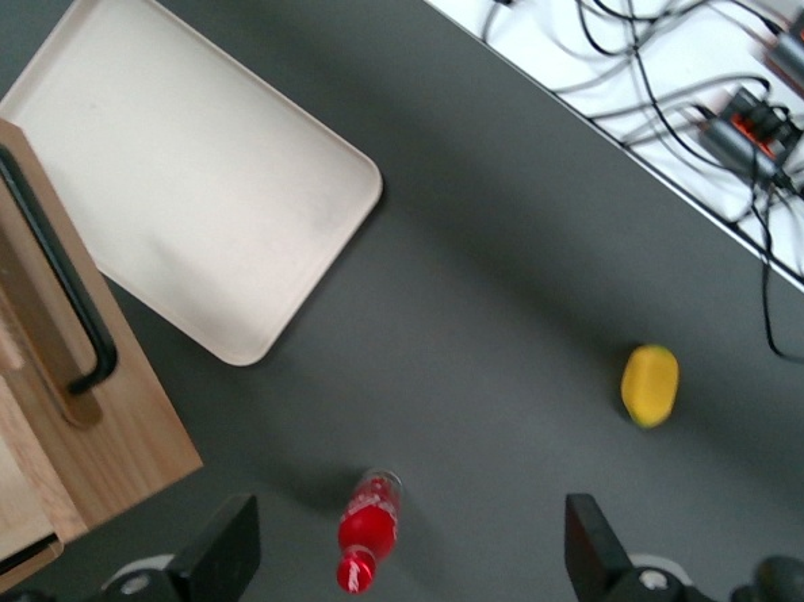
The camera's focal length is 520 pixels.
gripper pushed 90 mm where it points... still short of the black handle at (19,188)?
yes
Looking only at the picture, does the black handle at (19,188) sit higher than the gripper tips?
Yes.
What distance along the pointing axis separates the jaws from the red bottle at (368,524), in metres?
Looks like 0.272 m.
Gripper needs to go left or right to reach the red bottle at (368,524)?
That's left.
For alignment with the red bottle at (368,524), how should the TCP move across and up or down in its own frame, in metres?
Move the gripper 0.052 m left and 0.153 m down.
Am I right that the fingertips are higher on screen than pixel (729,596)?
Yes.
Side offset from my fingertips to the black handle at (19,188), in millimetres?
Probably 231 mm left.
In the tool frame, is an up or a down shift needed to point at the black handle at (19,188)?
It's up.
